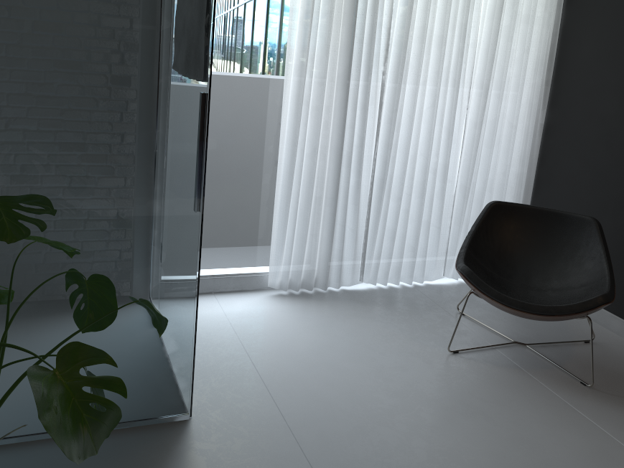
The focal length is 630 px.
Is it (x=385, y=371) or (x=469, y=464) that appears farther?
(x=385, y=371)

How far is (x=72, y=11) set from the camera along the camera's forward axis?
195cm

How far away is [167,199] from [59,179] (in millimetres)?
363

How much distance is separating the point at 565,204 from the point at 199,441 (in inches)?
109

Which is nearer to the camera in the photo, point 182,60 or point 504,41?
point 182,60

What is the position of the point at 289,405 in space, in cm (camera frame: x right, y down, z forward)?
(-10, 71, 271)

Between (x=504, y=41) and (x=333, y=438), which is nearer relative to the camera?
(x=333, y=438)

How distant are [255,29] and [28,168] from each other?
5.73 feet

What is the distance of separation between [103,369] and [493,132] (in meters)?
2.78

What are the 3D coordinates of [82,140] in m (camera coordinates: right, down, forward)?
(-0.76, -0.31, 2.08)

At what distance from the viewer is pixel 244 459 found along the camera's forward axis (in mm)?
2360

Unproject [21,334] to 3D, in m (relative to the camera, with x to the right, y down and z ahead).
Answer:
(-1.00, 0.34, 2.21)

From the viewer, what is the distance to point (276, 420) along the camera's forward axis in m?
2.60

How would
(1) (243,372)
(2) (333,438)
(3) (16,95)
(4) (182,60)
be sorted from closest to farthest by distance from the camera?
(3) (16,95)
(4) (182,60)
(2) (333,438)
(1) (243,372)

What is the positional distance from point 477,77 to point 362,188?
1.02 metres

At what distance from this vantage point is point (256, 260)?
3.85 meters

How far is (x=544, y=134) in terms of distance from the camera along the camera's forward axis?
4174 mm

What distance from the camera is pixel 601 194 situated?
3.77 metres

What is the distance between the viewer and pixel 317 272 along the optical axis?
3923 mm

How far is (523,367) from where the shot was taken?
10.6 feet

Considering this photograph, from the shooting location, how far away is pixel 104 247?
2.22 m

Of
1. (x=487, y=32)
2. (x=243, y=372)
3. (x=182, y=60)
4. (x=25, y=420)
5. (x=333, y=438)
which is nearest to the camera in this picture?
(x=182, y=60)

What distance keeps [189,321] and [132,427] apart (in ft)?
1.50
